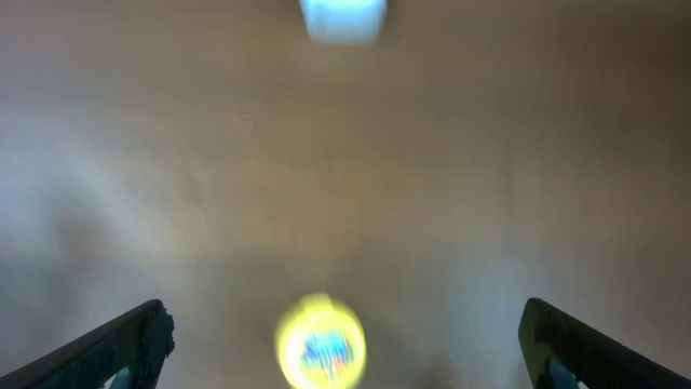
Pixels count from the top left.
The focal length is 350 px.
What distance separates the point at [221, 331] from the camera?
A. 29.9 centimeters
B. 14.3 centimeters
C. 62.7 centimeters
A. 29.9 centimeters
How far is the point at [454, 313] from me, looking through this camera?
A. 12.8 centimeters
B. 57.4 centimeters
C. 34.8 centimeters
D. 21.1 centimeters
C. 34.8 centimeters
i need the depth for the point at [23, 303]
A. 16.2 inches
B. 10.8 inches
B. 10.8 inches
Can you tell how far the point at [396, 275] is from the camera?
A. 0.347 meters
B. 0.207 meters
A. 0.347 meters
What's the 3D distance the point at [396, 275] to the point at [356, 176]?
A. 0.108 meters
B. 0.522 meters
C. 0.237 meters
A. 0.108 meters
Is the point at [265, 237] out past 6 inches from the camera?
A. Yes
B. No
A. Yes
